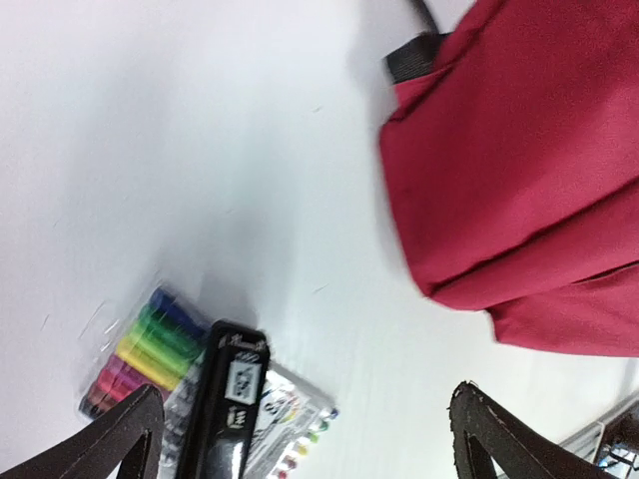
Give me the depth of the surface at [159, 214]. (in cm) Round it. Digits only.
19
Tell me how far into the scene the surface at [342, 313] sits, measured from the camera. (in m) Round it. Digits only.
0.22
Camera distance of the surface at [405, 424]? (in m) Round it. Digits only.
0.23
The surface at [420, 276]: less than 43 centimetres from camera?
yep
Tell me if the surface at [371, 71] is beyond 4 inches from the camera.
yep
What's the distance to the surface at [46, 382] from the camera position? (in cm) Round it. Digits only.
16
